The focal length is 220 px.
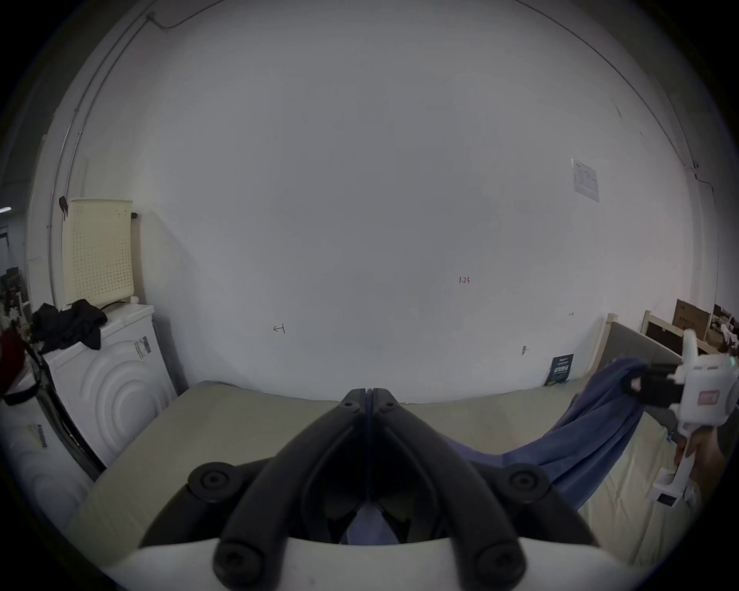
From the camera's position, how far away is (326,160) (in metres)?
0.61

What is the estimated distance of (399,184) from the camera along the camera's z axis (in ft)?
2.05

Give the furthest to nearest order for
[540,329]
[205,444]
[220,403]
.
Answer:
[540,329]
[220,403]
[205,444]

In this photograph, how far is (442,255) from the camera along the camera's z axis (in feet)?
2.21

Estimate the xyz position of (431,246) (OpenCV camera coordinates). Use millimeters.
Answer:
(195, -161, 668)

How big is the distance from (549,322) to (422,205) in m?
0.72

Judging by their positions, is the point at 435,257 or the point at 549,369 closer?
the point at 435,257

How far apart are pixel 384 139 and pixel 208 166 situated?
674mm

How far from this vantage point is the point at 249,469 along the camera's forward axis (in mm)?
51

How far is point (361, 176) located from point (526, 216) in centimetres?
60.6

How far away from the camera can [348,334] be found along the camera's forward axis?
2.419 feet

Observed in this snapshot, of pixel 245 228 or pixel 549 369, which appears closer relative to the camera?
pixel 245 228

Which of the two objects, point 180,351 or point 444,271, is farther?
point 180,351

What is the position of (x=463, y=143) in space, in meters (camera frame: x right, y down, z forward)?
(0.317, -0.519, 0.580)

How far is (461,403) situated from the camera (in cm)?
73.0

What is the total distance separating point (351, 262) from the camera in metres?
0.69

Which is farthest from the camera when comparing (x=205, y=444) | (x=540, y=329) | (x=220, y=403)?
(x=540, y=329)

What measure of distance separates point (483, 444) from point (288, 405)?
677 millimetres

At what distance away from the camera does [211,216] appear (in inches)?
25.55

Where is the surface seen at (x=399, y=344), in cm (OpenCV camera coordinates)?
(10.3, 16.5, 74.0)

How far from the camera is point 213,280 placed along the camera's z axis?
0.71 m

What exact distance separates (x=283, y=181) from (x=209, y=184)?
0.33m

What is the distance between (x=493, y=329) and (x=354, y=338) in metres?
0.51
